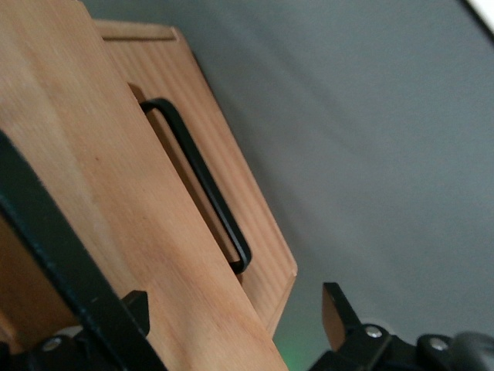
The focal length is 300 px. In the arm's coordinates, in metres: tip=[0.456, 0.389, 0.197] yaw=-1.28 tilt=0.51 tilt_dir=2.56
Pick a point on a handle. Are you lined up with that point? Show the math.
Handle: pixel (162, 104)
Going straight down, the gripper lands at: (318, 152)
Offset right in the picture ≈ -0.102 m
Offset up in the picture ≈ 0.072 m
Picture right, in the arm's axes = (cos(yaw), sin(yaw)) = (cos(-1.28), sin(-1.28)) = (0.287, -0.958)
Picture up, in the arm's axes = (-sin(yaw), cos(yaw)) = (0.958, 0.287)
Move = offset right * picture right + offset up * picture up = -0.102 * (0.287, -0.958) + 0.072 * (0.958, 0.287) = (0.040, 0.118) m
Target = tip + move = (0.456, 0.389) + (0.040, 0.118) = (0.496, 0.507) m
Length of the move = sqrt(0.040^2 + 0.118^2) = 0.125 m
Lined up (within 0.02 m)? 0.125 >= 0.02, so no
